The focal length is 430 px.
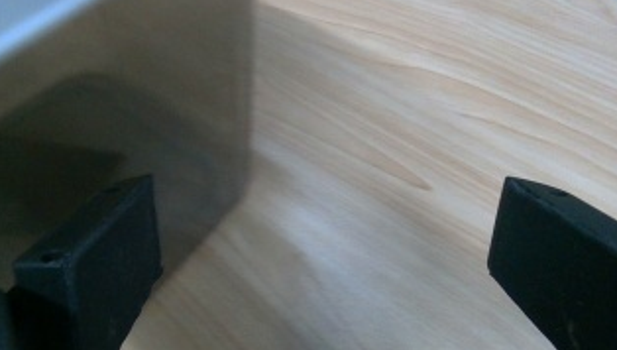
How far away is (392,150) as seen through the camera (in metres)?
0.19

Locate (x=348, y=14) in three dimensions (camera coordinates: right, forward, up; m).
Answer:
(0.023, 0.248, 0.092)

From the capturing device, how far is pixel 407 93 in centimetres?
21.4

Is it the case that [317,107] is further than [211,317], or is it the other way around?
[317,107]

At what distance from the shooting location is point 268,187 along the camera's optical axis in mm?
180

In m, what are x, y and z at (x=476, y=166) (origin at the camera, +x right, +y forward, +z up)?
(0.072, 0.190, 0.004)

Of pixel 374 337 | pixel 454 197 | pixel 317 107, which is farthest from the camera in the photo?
pixel 317 107

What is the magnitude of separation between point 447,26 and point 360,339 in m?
0.18

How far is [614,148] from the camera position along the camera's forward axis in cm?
19.7

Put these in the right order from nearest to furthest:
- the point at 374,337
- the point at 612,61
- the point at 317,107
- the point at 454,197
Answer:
1. the point at 374,337
2. the point at 454,197
3. the point at 317,107
4. the point at 612,61

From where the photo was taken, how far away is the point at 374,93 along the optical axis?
213mm

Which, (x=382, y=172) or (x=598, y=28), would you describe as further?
(x=598, y=28)

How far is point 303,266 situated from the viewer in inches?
6.31

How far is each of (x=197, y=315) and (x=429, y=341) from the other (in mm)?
80

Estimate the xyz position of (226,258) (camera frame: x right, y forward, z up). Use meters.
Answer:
(-0.031, 0.161, -0.032)

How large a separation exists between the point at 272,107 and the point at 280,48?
4.4 cm

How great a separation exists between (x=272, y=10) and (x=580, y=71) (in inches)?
6.57

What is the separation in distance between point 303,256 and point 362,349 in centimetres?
3.9

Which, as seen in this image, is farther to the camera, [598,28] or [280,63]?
[598,28]

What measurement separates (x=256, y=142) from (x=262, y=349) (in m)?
0.09

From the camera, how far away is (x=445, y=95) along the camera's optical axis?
213mm

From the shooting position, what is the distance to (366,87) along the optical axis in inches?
8.48

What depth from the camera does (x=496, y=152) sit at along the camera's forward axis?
194 millimetres
